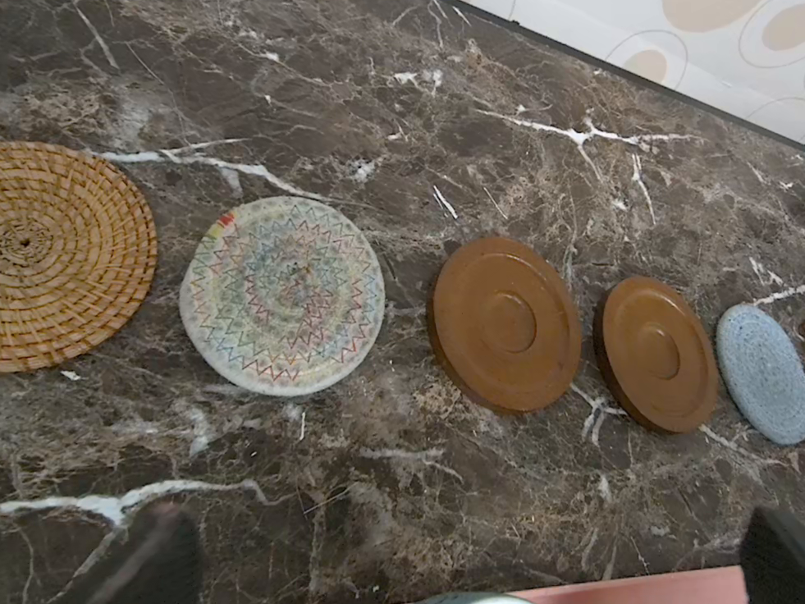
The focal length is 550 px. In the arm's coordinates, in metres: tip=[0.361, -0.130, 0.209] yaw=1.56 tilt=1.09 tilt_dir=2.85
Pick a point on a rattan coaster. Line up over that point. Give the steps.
Rattan coaster: at (6, 249)
Where the gripper would land: (256, 582)
Offset right in the picture ≈ -0.132 m
Offset up in the picture ≈ 0.121 m
Picture right, in the arm's axes = (cos(yaw), sin(yaw)) = (cos(1.56), sin(1.56)) = (0.011, 1.000)
Picture up, in the arm's axes = (-sin(yaw), cos(yaw)) = (-1.000, 0.011)
Move = offset right × picture right + offset up × picture up = -0.132 × (0.011, 1.000) + 0.121 × (-1.000, 0.011) = (-0.122, -0.131) m
Target = tip + move = (0.361, -0.130) + (-0.122, -0.131) = (0.239, -0.261) m
Length of the move = √((-0.122)² + (-0.131)²) = 0.179 m
Lined up before the move (within 0.02 m)? 0.179 ≥ 0.02, so no
